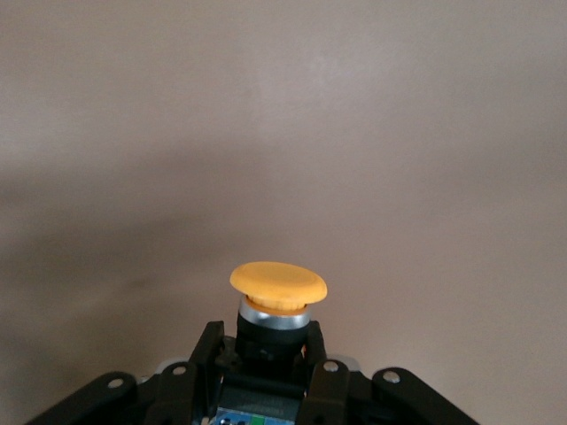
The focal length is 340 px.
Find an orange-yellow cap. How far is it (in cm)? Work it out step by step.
Position in the image: (280, 287)
Edge pixels: (231, 274), (323, 297)
Span in pixels = √((323 - 231)² + (297 - 274)²) = 95 px
Actual span ≈ 3.9 cm
Depth = focal length × actual span / span in pixels = 340 × 3.9 / 95 = 14.0 cm
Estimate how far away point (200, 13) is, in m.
0.374
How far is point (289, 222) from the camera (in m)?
0.449
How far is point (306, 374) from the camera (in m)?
0.137
